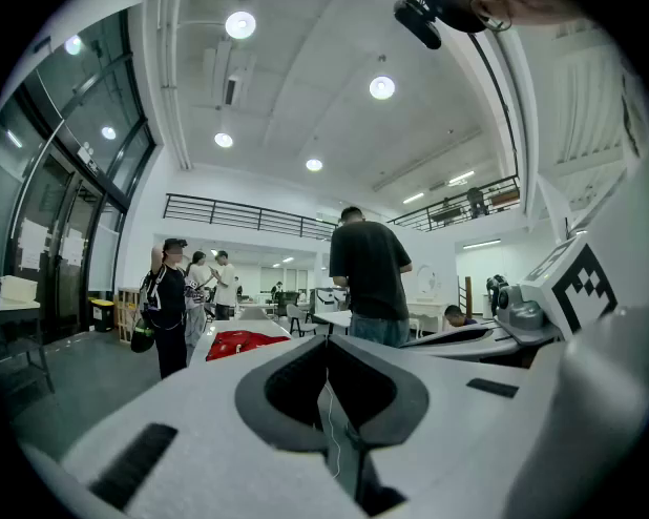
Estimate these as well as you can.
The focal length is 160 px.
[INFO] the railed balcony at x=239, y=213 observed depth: 4.7 m
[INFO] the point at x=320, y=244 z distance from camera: 5.8 m
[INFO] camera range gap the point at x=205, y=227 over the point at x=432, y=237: 0.8 m
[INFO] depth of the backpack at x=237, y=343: 0.6 m
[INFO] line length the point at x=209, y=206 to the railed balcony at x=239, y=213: 1.0 m
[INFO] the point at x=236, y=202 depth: 4.7 m
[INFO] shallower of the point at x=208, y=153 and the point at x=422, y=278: the point at x=422, y=278
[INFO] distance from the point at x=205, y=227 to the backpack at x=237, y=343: 4.8 m
